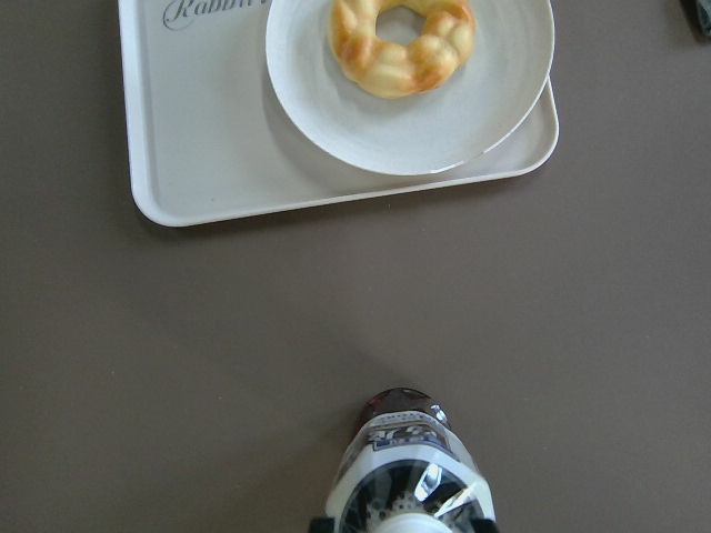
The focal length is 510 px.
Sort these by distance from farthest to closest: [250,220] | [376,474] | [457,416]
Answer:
1. [250,220]
2. [457,416]
3. [376,474]

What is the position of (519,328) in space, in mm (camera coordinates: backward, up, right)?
(-353, -44, 112)

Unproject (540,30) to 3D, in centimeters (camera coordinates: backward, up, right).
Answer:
(-35.9, 16.4, 12.9)

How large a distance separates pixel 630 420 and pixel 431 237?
18.0cm

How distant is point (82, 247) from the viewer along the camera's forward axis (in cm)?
38.2

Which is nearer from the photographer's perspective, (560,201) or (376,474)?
(376,474)

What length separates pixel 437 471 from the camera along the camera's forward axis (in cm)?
18.1

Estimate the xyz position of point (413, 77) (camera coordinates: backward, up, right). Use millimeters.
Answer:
(-352, 129, 39)

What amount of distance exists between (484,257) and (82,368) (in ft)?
0.982

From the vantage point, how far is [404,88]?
0.355 metres

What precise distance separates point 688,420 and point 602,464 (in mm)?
64

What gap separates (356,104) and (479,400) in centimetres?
22.7

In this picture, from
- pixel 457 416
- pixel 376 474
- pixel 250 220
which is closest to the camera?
pixel 376 474

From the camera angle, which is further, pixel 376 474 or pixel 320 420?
pixel 320 420

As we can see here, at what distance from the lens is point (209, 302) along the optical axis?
0.371 m

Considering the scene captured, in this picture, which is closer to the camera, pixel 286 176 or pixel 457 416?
pixel 457 416

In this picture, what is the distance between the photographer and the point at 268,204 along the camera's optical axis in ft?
1.231

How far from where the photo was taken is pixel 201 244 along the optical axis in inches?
14.82

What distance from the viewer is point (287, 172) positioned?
37.8 cm

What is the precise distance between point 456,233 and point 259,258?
142 millimetres

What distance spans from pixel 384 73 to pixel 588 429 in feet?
0.905

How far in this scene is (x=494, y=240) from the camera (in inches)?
14.27

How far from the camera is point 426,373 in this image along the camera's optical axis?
0.354 m
